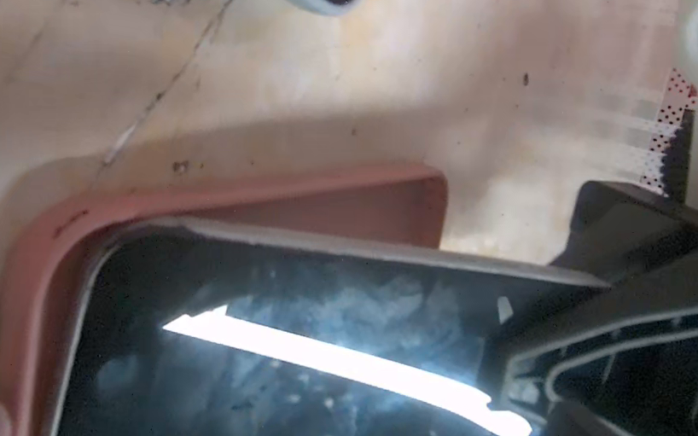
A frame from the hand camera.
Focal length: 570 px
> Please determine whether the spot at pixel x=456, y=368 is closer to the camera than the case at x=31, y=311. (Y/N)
N
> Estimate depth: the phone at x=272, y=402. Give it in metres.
The camera is 0.129m from the phone at x=272, y=402.
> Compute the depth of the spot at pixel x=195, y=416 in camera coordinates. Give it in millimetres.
It's roughly 118mm from the lens.
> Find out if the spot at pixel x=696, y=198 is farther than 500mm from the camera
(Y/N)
N
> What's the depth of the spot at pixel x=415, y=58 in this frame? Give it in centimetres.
I'd estimate 18.2cm.
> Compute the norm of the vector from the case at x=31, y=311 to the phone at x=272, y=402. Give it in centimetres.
About 5.5cm, straight-line.
